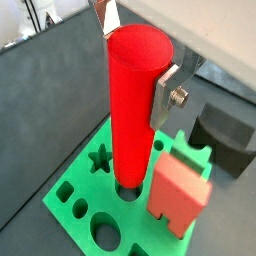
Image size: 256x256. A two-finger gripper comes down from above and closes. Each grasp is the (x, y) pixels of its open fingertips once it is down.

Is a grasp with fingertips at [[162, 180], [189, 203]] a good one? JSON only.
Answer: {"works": false, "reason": "too_narrow"}

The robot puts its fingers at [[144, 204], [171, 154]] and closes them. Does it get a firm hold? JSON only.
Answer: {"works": true}

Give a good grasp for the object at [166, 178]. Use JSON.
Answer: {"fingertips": [[146, 168], [210, 217]]}

